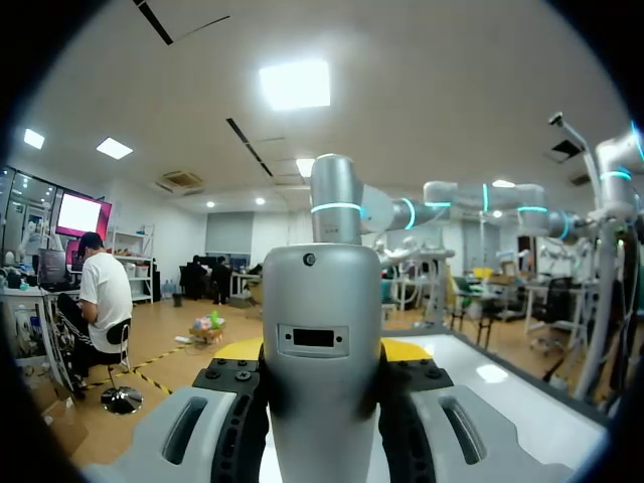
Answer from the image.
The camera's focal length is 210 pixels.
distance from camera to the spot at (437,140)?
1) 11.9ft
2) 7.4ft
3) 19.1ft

2

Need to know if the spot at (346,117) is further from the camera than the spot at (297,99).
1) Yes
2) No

1

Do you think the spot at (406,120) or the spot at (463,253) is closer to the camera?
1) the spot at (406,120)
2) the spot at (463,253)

1

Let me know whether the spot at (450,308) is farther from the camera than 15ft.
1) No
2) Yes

1

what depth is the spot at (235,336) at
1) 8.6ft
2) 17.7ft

1

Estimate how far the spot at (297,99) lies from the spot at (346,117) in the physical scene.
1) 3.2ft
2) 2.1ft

2

